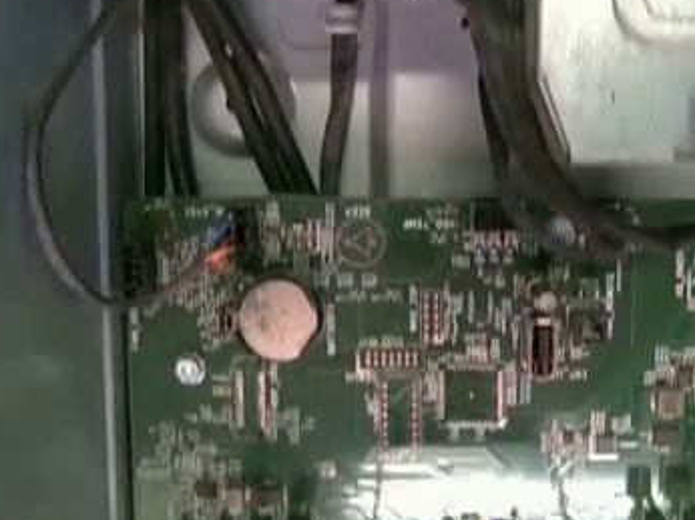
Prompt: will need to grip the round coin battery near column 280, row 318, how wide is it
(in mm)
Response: approximately 21 mm

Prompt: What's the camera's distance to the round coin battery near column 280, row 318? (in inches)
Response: approximately 8 in

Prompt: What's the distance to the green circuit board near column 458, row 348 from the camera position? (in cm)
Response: approximately 20 cm

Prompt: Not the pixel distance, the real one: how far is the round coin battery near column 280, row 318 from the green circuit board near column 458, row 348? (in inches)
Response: approximately 2 in

